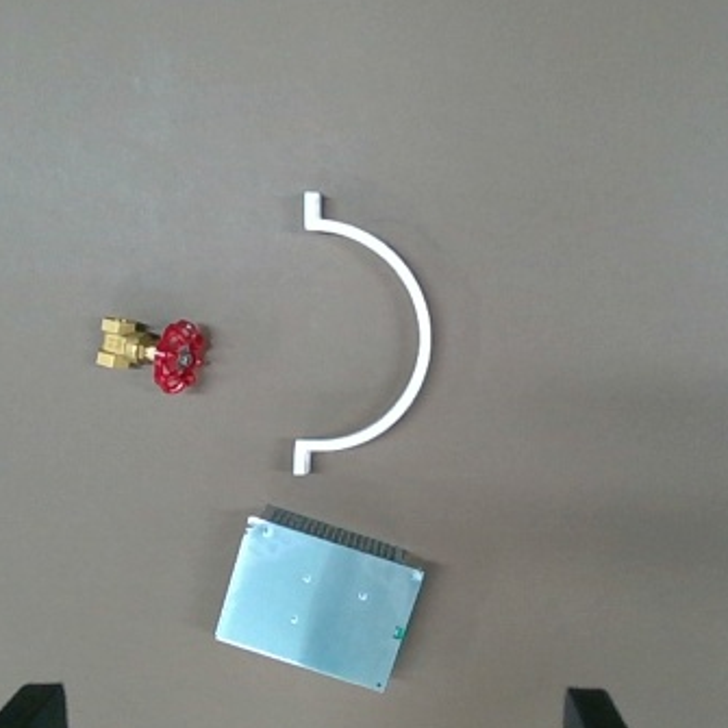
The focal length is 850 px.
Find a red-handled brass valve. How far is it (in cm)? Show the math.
Location: (131, 346)
Endpoints: (99, 353), (205, 357)
Span in the image = sqrt((205 - 99)^2 + (357 - 353)^2) = 106 px
Actual span: about 7.6 cm
Depth = focal length * actual span / span in the image = 850 * 7.6 / 106 = 60.9 cm
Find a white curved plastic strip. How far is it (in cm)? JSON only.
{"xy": [314, 222], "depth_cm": 57.9}
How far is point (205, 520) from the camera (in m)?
0.636
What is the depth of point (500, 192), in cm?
58.4
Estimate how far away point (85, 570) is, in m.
0.648
